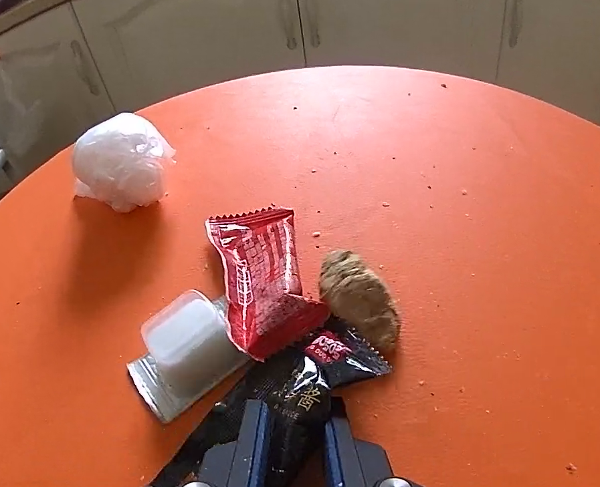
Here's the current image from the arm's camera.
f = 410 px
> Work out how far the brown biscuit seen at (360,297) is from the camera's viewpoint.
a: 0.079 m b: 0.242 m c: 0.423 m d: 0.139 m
d
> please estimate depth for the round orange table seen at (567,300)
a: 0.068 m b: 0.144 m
b
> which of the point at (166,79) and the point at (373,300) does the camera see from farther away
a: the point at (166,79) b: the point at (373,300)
a
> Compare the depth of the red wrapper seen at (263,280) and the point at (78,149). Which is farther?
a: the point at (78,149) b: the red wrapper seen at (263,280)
a
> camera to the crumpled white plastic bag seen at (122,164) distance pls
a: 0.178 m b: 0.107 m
a
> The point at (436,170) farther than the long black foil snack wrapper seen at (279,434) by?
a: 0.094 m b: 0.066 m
a
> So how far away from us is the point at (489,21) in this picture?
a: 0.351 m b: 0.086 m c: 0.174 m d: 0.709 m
d
